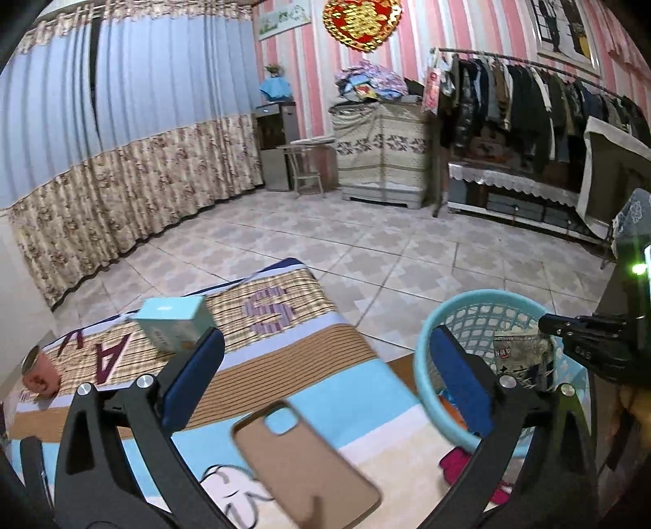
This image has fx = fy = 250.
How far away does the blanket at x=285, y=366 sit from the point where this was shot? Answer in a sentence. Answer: It's 28.0 cm away.
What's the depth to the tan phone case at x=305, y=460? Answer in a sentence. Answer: Its depth is about 17.5 cm.
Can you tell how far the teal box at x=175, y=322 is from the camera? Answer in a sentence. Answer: It's roughly 26.8 cm from the lens.
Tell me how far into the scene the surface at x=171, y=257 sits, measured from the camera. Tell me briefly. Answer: Maybe 165.7 cm.
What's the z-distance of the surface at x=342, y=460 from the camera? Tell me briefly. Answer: 17.2 cm or so.
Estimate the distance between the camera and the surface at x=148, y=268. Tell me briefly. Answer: 154.3 cm from the camera.
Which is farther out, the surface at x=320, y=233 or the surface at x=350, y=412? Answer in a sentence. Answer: The surface at x=320, y=233 is the farther one.
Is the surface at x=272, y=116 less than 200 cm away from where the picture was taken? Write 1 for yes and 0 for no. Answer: 0
